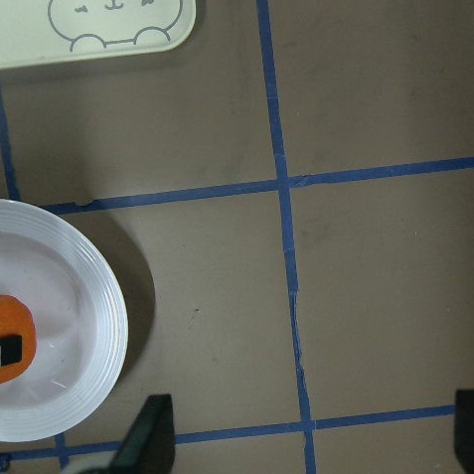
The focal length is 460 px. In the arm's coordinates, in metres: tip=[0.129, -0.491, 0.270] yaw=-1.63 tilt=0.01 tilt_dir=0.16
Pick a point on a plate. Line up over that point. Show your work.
Plate: pixel (19, 250)
Going straight down, the gripper lands at: (290, 272)
Gap right in the picture ≈ -0.245 m
Gap up in the picture ≈ 0.026 m
Picture right, in the arm's axes = (cos(yaw), sin(yaw)) = (cos(-1.63), sin(-1.63)) = (-0.059, -0.998)
Picture up, in the arm's axes = (-sin(yaw), cos(yaw)) = (0.998, -0.059)
Move = gap right × picture right + gap up × picture up = -0.245 × (-0.059, -0.998) + 0.026 × (0.998, -0.059) = (0.040, 0.243) m
Target = tip + move = (0.129, -0.491) + (0.040, 0.243) = (0.169, -0.248) m
Length of the move = √(0.040² + 0.243²) = 0.246 m
Lined up before moving (within 0.02 m)? 0.246 ≥ 0.02, so no
